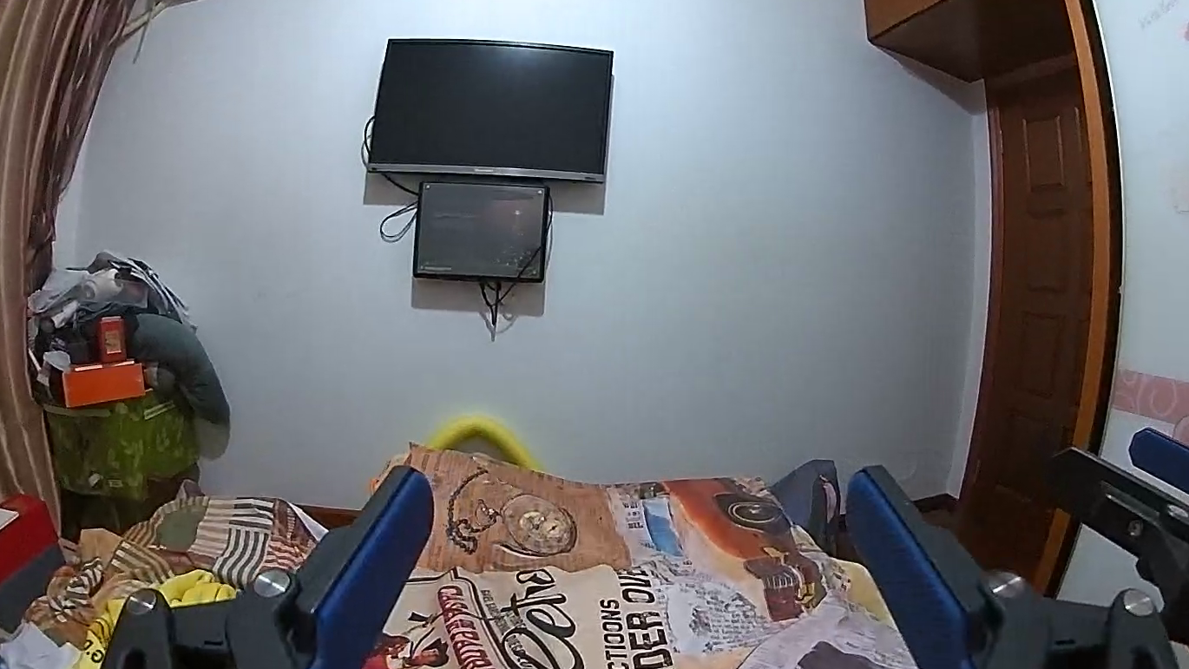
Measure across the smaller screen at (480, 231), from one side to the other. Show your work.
Physical size ≈ 28.6 cm
Edges: (479, 280), (483, 182)
Size in pixels = √((483 − 479)² + (280 − 182)²) = 98 px
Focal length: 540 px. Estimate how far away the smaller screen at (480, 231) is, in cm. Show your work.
Distance from the camera = focal length × physical size ÷ size in pixels = 540 × 28.6 ÷ 98 = 157.6 cm
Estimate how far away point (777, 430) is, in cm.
186.7
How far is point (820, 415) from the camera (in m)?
1.910
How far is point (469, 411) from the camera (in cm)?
159.4
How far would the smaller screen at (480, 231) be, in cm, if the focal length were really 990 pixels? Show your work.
Distance from the camera = focal length × physical size ÷ size in pixels = 990 × 28.6 ÷ 98 = 288.9 cm
